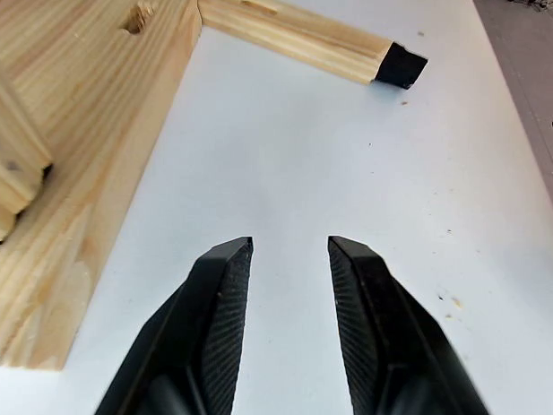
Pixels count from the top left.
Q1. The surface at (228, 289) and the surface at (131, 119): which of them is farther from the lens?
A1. surface at (131, 119)

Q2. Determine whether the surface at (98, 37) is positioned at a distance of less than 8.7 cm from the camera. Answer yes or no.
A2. no

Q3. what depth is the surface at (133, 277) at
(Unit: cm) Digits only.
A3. 12.3

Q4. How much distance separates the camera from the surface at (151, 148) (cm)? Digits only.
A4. 16.0

